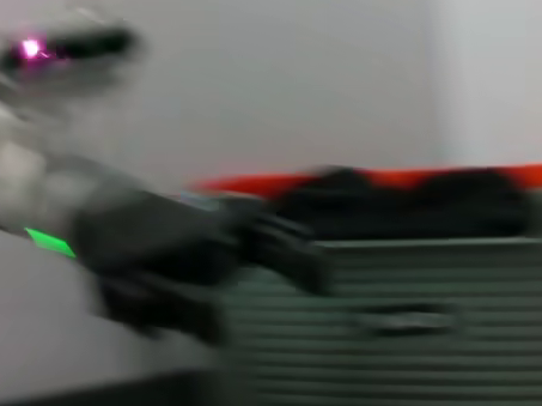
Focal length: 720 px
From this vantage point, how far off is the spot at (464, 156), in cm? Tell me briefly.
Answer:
From the lens, the spot at (464, 156) is about 82.2 centimeters away.
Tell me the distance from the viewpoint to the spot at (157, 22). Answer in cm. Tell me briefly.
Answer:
The range from the camera to the spot at (157, 22) is 71.1 centimeters.
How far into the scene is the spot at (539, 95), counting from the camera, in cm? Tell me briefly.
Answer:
From where the picture was taken, the spot at (539, 95) is about 71.0 centimeters away.
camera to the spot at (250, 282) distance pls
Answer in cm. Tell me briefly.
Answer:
The camera is separated from the spot at (250, 282) by 54.1 centimeters.
